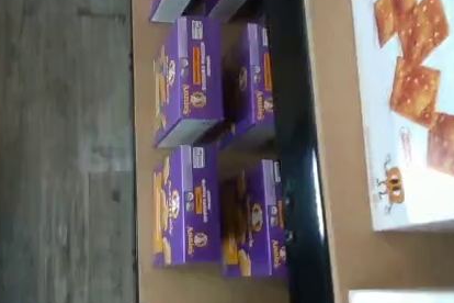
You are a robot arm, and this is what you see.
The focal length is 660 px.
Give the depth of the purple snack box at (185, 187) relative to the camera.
0.789 metres

